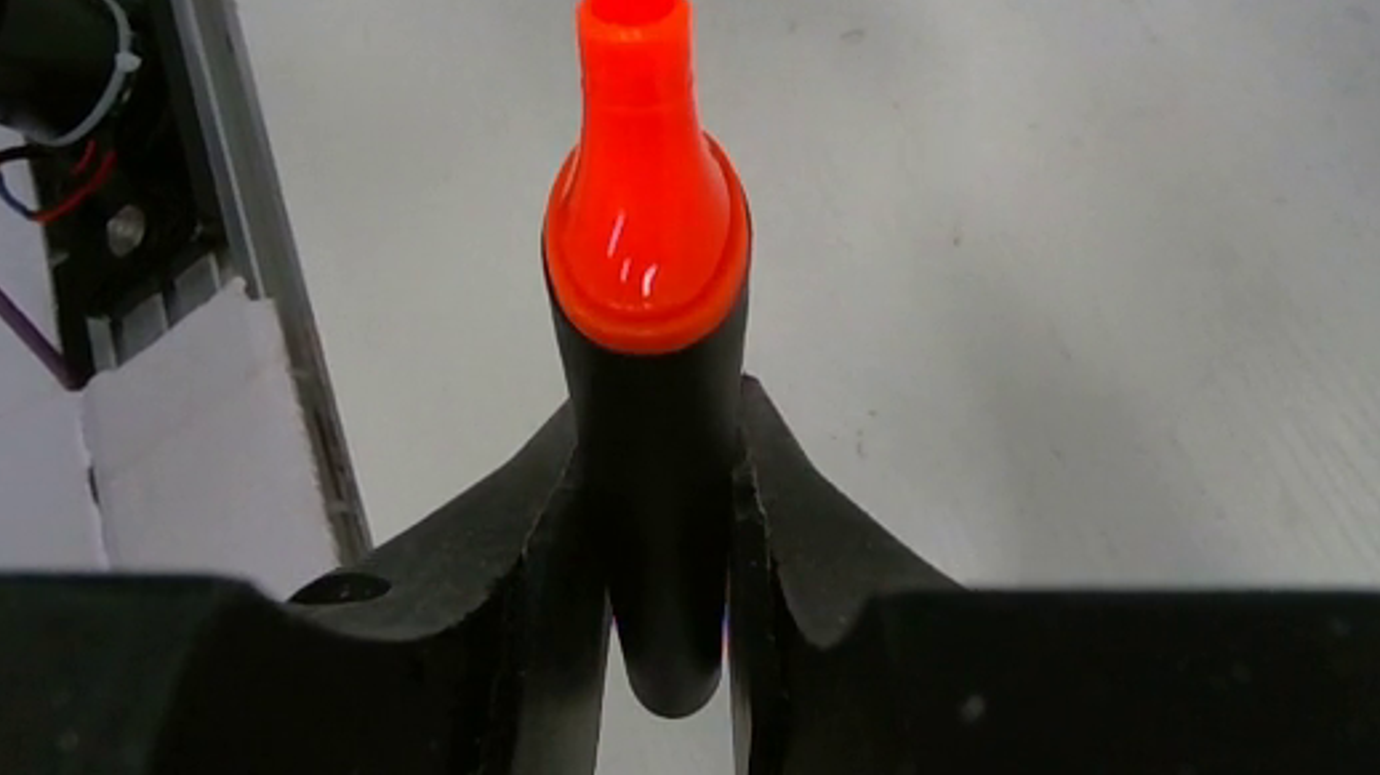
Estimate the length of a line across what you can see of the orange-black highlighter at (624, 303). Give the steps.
True size ~ 1.5 cm
Edge pixels: (552, 303), (744, 303)
Size in the image = 744 - 552 = 192 px
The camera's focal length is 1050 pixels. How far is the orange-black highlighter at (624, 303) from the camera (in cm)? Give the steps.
Distance from the camera = focal length * true size / size in the image = 1050 * 1.5 / 192 = 8.2 cm
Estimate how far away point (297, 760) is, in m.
0.039
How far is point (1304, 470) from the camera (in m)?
0.221
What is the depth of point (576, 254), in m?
0.079
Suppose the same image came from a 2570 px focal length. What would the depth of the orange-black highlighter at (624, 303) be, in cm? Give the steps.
Distance from the camera = focal length * true size / size in the image = 2570 * 1.5 / 192 = 20.1 cm
